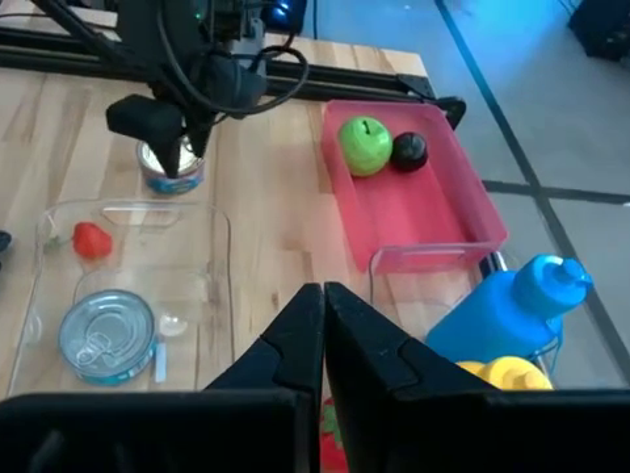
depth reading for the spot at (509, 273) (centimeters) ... 39.0
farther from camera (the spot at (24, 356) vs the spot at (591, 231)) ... spot at (591, 231)
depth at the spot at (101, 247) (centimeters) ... 45.5
